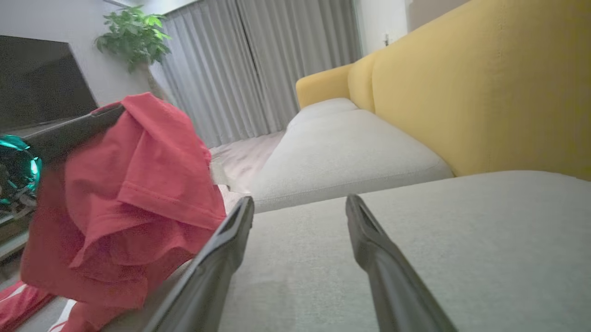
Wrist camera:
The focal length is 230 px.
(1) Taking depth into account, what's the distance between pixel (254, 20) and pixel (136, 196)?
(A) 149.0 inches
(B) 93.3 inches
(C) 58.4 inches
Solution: A
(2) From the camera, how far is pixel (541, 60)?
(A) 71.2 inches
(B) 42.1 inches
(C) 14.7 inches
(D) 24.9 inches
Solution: C
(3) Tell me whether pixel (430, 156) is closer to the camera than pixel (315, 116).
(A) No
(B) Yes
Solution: B
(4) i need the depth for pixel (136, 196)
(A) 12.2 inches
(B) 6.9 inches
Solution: B
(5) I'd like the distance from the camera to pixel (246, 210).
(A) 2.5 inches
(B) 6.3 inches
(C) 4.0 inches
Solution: C
